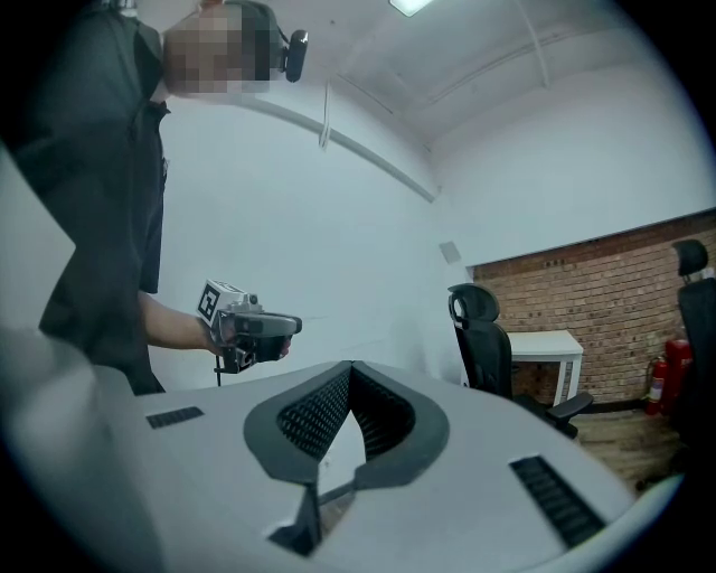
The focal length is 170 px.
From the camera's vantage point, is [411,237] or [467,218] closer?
[411,237]

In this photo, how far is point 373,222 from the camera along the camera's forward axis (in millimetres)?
1049

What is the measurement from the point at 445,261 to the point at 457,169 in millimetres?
1120

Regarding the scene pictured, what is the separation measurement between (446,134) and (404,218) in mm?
1670

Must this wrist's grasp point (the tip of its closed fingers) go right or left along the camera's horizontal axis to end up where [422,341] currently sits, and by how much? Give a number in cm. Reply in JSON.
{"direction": "right", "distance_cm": 49.8}

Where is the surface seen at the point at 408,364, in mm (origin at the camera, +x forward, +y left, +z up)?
(1009, -359, -543)

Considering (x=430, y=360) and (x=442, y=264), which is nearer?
(x=430, y=360)

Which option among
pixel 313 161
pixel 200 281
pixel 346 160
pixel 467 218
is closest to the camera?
pixel 200 281

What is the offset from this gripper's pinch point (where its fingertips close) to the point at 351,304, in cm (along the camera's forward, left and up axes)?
(74.0, 0.3, -6.8)

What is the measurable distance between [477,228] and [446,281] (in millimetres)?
625

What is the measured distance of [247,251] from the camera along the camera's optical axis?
612 mm

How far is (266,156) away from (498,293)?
82.93 inches

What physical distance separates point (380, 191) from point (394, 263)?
1.828 feet

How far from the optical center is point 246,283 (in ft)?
1.935

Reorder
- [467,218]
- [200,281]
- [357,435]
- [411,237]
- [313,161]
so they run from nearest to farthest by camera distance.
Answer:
[200,281], [357,435], [313,161], [411,237], [467,218]

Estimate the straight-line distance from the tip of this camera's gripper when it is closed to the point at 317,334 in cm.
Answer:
65.1

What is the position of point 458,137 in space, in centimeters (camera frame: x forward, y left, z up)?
(151.9, -129.6, 178.9)

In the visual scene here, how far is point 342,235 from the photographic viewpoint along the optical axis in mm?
894

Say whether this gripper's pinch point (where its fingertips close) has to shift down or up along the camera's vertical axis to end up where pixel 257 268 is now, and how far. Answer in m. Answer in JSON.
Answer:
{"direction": "up", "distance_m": 0.105}

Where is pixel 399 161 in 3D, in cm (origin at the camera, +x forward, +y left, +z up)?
(131.9, -41.8, 108.0)

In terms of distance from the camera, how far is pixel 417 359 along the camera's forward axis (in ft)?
3.506

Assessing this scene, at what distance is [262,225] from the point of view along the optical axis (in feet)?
2.164

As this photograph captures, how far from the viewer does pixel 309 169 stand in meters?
0.845

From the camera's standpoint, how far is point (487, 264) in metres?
1.448

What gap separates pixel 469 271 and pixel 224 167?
2.055 metres

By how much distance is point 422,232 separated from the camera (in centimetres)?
139.6
